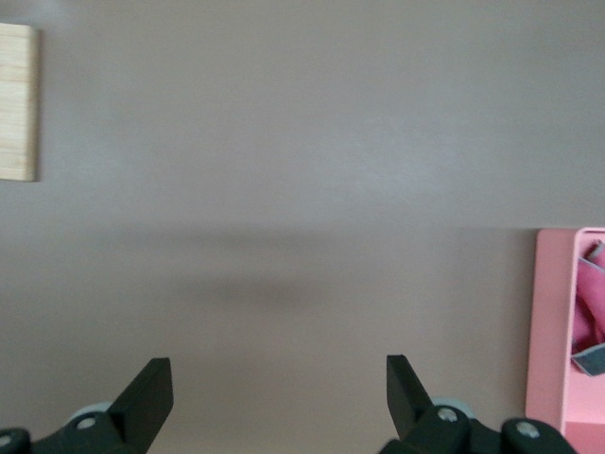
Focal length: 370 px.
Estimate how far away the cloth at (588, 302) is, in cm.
53.7
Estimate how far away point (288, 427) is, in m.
0.59
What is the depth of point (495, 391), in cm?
56.8
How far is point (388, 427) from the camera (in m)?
0.58
